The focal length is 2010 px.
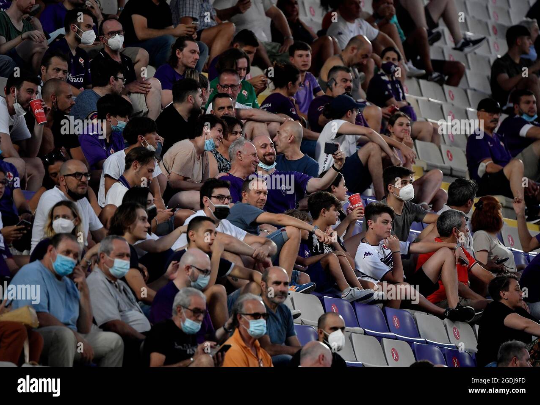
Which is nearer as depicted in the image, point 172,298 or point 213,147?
point 172,298

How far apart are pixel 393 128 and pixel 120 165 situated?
18.0ft

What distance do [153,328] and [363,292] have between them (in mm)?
3631

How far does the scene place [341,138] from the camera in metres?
17.8

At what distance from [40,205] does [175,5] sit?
782 centimetres

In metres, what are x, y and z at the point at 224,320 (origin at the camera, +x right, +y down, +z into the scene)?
(-0.26, 0.69, 11.70)

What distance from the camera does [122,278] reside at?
1150cm

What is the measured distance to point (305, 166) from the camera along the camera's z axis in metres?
16.4

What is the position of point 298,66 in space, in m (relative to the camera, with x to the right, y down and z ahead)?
(0.28, -1.32, 19.55)

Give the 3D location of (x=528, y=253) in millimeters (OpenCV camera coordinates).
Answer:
(2396, 469, 18686)

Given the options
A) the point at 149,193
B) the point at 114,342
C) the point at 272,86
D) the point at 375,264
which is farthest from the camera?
the point at 272,86

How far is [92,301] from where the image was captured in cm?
1088

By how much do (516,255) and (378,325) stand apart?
4352mm

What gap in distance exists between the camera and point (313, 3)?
25125 millimetres

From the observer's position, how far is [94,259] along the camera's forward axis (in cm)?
1134

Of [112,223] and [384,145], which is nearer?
[112,223]

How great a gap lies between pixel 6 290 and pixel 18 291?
0.27ft

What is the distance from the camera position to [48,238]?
1082cm

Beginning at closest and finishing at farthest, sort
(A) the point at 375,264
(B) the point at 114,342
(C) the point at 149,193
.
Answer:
(B) the point at 114,342
(C) the point at 149,193
(A) the point at 375,264

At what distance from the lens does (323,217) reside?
47.7 feet

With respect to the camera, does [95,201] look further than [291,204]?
No

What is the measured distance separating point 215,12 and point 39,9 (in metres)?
3.31

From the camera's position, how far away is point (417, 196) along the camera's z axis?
17.9 metres
